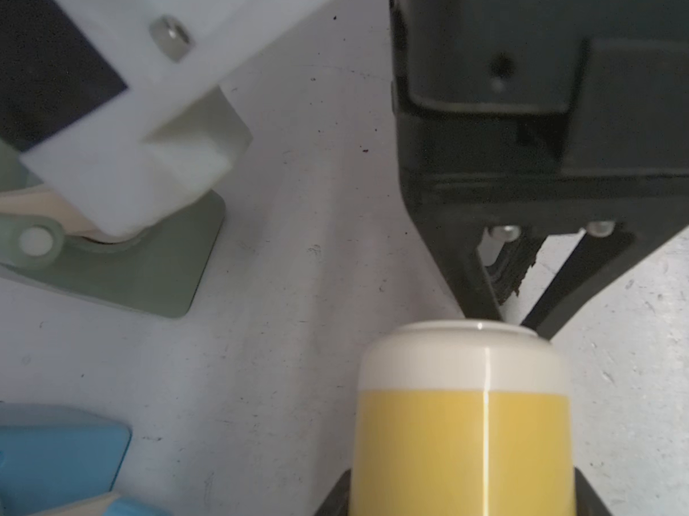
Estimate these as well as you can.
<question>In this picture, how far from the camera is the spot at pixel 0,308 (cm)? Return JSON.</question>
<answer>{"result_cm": 23.9}</answer>
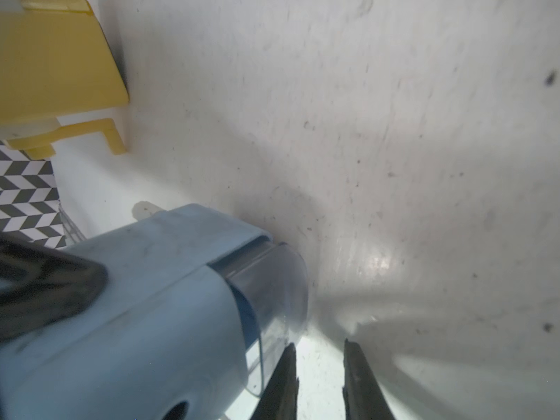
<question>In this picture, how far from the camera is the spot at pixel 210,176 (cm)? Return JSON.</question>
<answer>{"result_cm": 13.4}</answer>
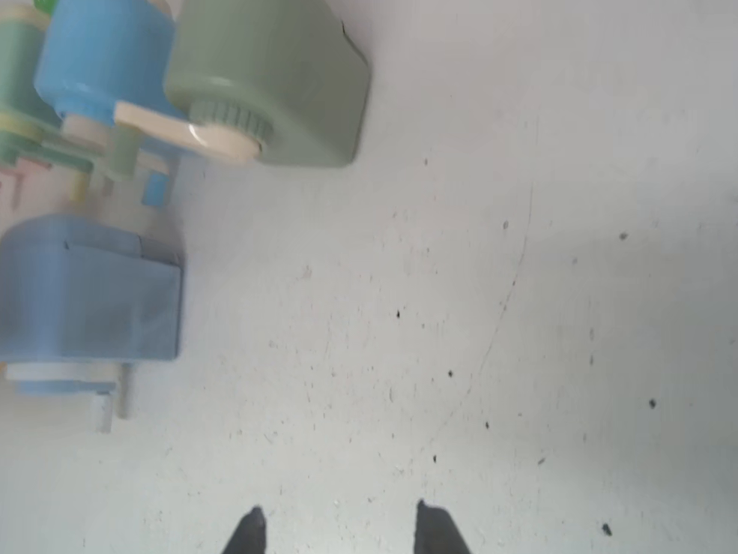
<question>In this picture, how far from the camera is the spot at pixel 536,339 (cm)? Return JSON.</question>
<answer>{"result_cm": 19.4}</answer>
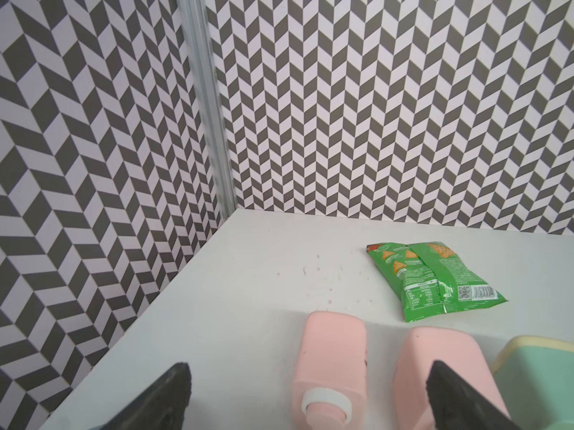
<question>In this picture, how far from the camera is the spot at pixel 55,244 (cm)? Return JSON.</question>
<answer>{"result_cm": 26.2}</answer>
